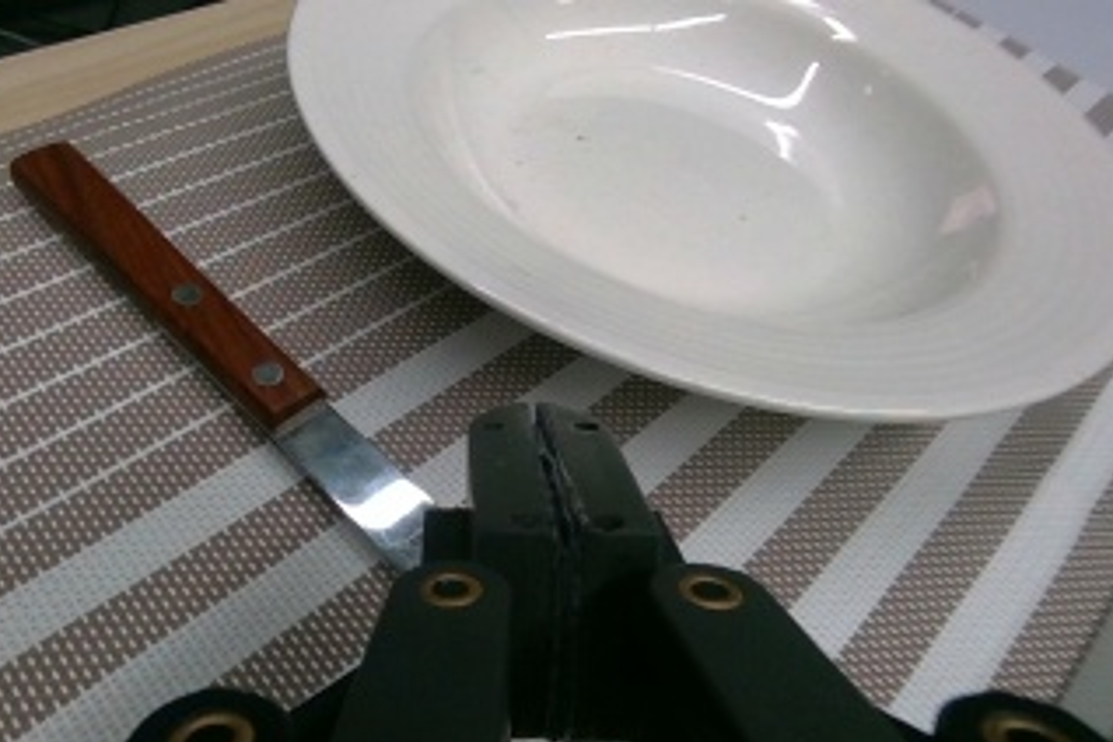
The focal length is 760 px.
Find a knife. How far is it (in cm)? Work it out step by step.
Pixel: (379, 498)
Opposite edges: (208, 368), (253, 324)
Size in the image = sqrt((253 - 208)**2 + (368 - 324)**2) = 63 px
Real size ~ 1.3 cm
Distance from the camera = focal length * real size / size in the image = 760 * 1.3 / 63 = 15.7 cm
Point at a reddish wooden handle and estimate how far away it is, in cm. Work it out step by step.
Pixel: (54, 176)
Opposite edges: (145, 303), (186, 260)
Size in the image = sqrt((186 - 145)**2 + (303 - 260)**2) = 59 px
Real size ~ 1.3 cm
Distance from the camera = focal length * real size / size in the image = 760 * 1.3 / 59 = 16.7 cm
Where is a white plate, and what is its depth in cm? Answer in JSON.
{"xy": [778, 194], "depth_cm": 21.2}
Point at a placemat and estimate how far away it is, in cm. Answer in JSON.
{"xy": [36, 551], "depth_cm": 13.1}
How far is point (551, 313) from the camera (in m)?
0.132
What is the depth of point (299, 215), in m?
0.190
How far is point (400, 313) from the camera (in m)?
0.176
